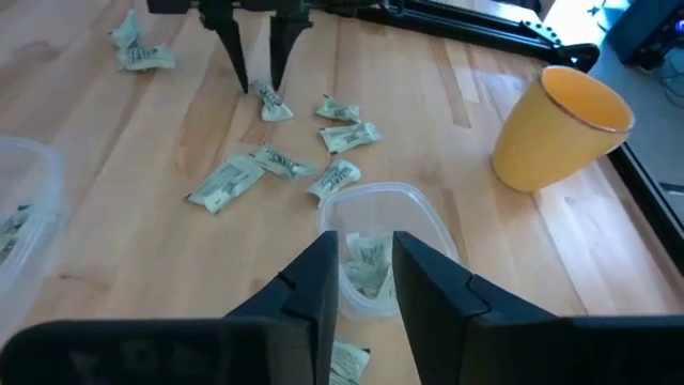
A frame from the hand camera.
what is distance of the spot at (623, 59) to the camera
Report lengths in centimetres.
269.8

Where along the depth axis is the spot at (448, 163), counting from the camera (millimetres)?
362

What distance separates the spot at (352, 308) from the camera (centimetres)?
24.1

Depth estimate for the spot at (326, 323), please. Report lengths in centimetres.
7.7

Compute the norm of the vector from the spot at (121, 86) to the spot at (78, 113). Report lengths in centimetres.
4.9

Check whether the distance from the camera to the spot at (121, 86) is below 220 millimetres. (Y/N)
N

